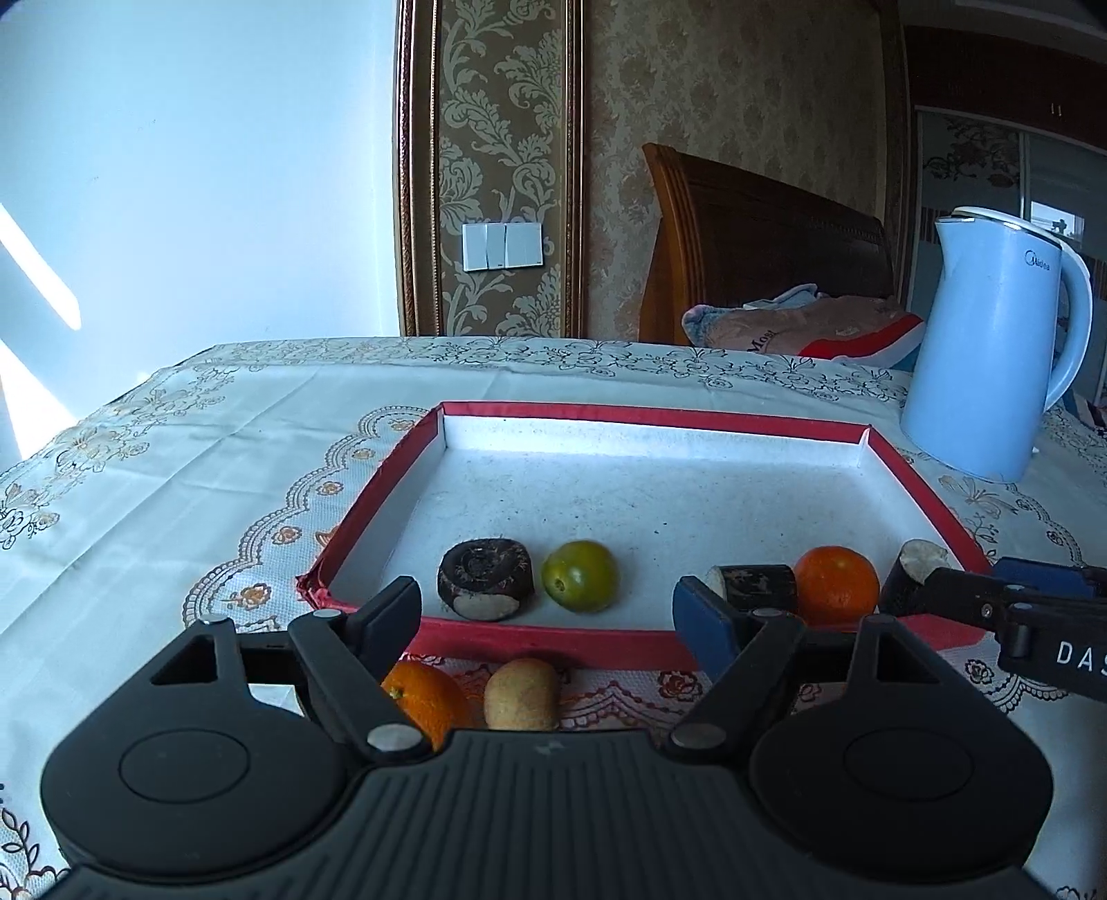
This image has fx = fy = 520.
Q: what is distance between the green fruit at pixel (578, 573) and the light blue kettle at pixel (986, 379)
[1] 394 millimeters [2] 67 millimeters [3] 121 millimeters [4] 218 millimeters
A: 1
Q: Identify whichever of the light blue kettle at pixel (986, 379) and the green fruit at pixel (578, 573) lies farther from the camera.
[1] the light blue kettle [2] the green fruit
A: 1
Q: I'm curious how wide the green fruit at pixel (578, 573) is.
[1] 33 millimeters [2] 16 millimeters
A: 1
